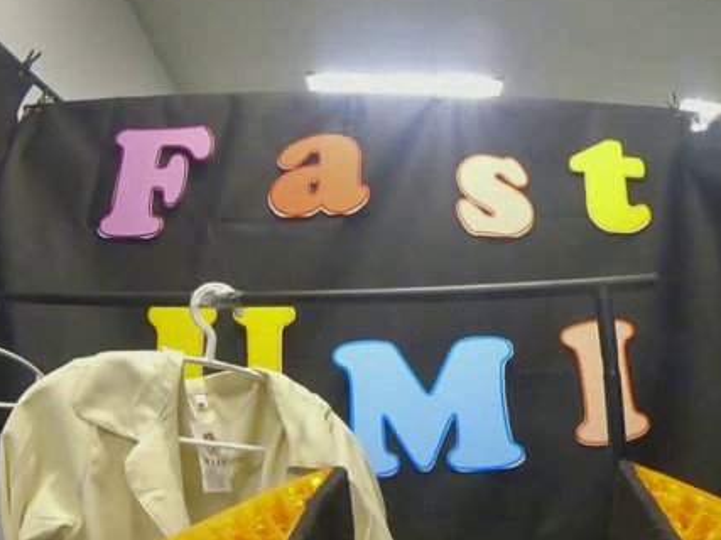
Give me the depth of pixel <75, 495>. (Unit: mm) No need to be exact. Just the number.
423
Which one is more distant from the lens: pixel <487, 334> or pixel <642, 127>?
pixel <642, 127>
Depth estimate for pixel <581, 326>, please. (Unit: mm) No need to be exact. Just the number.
1039
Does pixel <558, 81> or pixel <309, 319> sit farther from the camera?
pixel <558, 81>
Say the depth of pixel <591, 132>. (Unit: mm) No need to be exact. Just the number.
1244
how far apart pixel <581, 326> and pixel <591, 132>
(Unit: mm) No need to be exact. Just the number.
592
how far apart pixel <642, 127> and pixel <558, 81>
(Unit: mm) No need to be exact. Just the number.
1683
